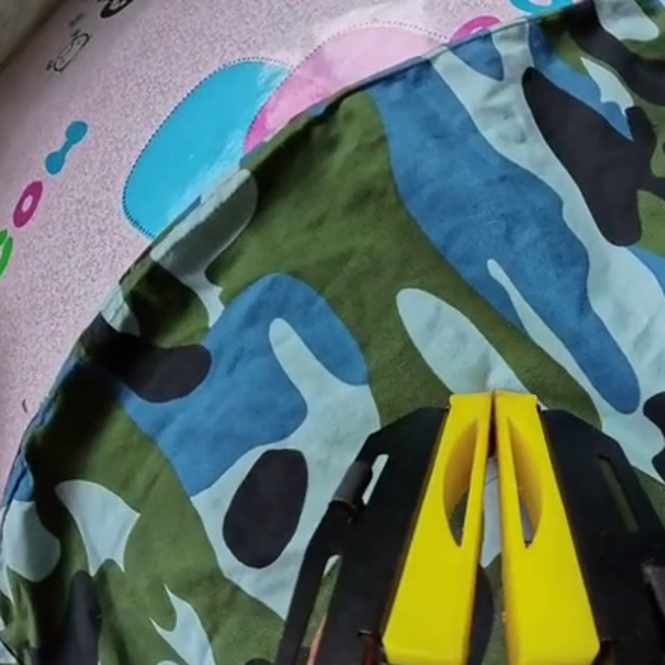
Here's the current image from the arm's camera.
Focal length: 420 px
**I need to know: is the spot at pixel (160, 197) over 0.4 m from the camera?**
no

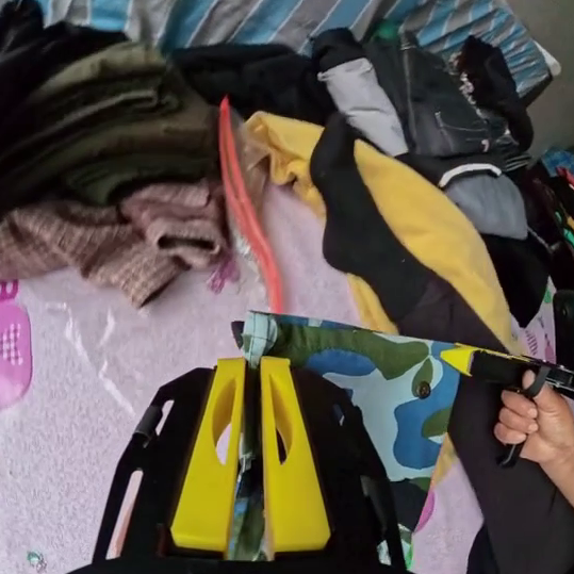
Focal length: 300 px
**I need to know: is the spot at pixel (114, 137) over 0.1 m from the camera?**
yes

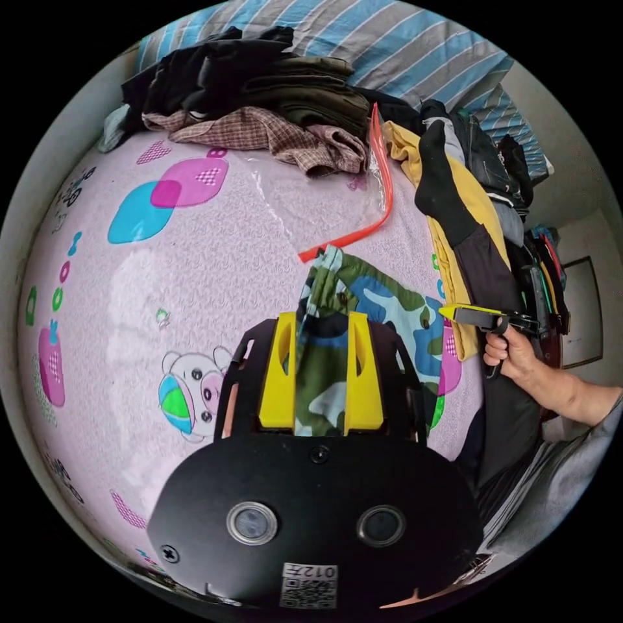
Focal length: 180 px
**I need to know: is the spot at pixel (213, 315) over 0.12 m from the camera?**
yes

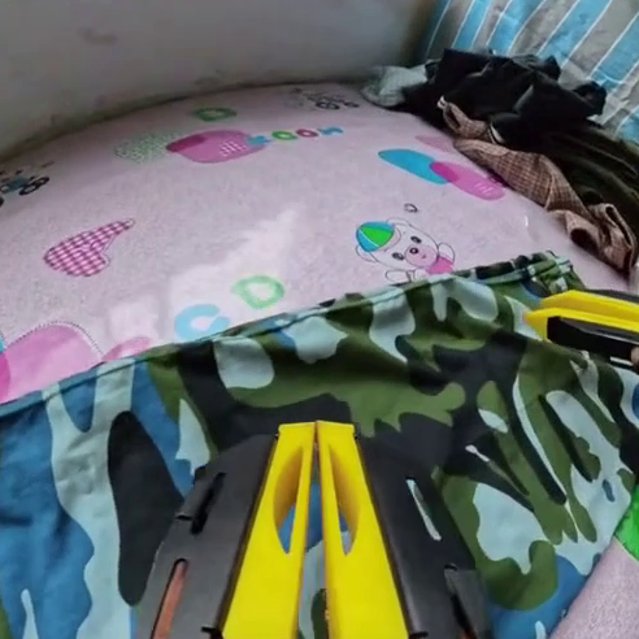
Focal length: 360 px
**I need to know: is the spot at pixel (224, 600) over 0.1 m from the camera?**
no

